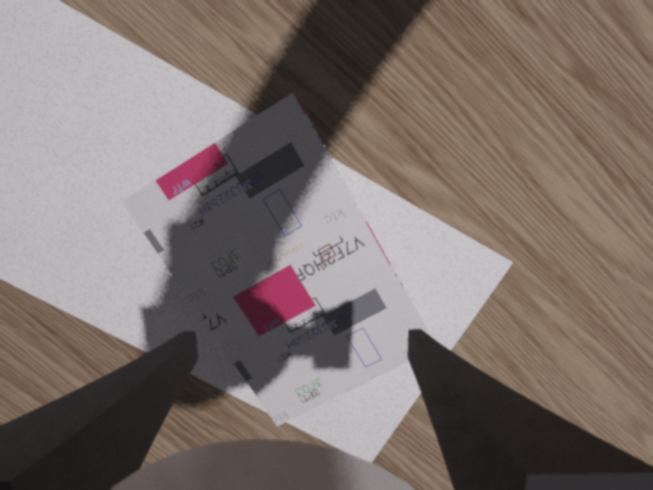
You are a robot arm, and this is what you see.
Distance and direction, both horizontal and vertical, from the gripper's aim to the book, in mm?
That's 20 millimetres left and 13 millimetres up.
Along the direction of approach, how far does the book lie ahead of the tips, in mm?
88 millimetres.
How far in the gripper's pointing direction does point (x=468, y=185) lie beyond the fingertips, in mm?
That'd be 110 millimetres.
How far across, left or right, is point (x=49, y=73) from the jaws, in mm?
Probably 174 millimetres left.
